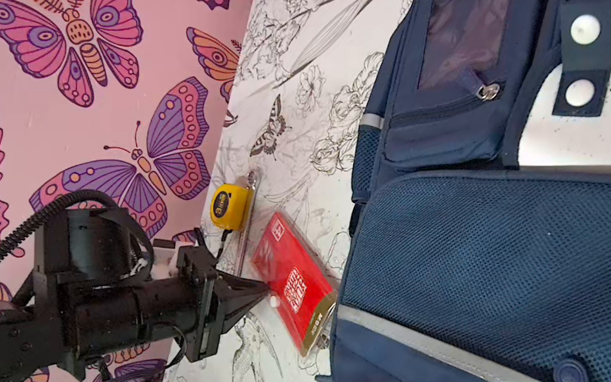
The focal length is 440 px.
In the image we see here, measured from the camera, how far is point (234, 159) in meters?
0.684

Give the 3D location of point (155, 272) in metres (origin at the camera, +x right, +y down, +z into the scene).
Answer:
(-0.159, 0.086, 0.515)

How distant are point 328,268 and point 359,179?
11.4 centimetres

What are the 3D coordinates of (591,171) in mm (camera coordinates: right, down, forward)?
(146, -10, 208)

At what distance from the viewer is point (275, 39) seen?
66.7 cm

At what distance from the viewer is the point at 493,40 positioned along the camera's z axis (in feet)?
0.970

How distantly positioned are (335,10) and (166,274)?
35.7cm

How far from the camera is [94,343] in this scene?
41.1 centimetres

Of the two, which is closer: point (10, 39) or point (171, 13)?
point (10, 39)

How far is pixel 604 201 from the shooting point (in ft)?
0.633

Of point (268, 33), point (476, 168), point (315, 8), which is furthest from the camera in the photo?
point (268, 33)

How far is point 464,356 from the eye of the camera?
0.222 metres

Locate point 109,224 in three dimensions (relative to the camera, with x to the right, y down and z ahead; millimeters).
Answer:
(-167, 29, 420)

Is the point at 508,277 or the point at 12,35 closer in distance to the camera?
the point at 508,277

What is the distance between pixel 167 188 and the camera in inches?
29.90

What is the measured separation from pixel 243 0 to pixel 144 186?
1.125 feet

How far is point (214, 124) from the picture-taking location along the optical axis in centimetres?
80.0

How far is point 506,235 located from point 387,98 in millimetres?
217

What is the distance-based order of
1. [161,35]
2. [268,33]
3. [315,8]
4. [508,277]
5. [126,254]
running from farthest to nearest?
[161,35]
[268,33]
[315,8]
[126,254]
[508,277]

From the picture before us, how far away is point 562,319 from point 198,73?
27.34 inches

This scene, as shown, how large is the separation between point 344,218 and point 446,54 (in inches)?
7.90

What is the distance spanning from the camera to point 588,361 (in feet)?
0.575

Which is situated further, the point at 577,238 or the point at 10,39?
the point at 10,39
